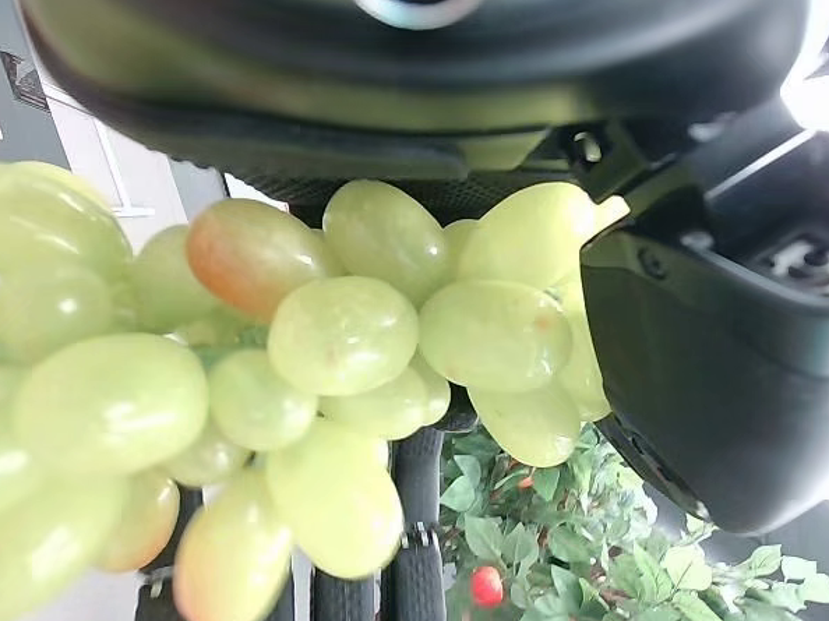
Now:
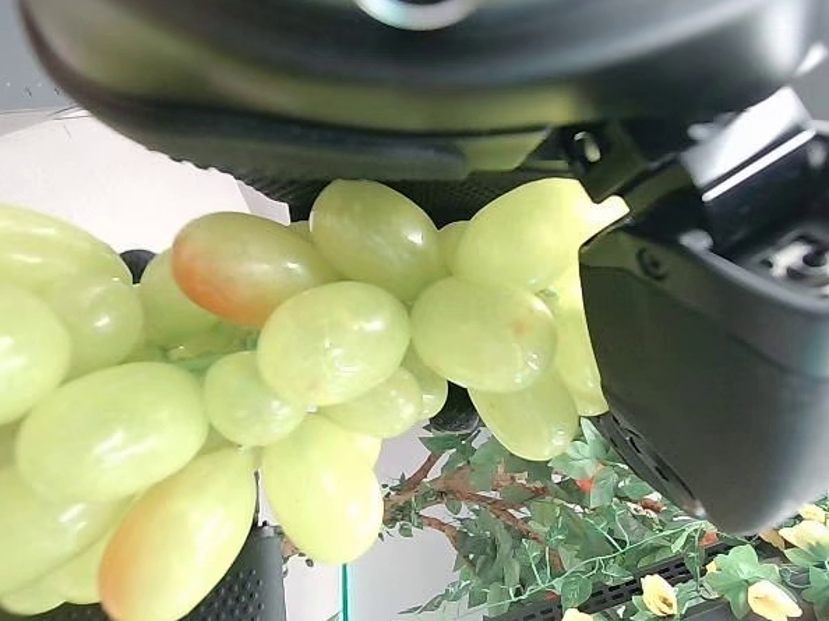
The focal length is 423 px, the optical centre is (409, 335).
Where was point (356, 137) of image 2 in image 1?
on the gripper
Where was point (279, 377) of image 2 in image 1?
moved
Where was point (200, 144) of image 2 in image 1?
on the gripper
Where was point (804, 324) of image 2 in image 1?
on the gripper
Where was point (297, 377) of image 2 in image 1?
moved
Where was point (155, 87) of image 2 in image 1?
on the gripper
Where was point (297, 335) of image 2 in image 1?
moved
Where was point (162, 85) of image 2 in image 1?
on the gripper
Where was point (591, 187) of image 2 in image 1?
on the gripper
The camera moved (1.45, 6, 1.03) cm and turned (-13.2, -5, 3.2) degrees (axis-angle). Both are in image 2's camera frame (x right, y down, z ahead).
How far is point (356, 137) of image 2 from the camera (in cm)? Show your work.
In image 1: it moves with the camera, so can't triangulate
Depth ~ 5.1 cm
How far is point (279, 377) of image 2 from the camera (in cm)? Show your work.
In image 1: it moved, so can't triangulate
Depth ~ 7.4 cm
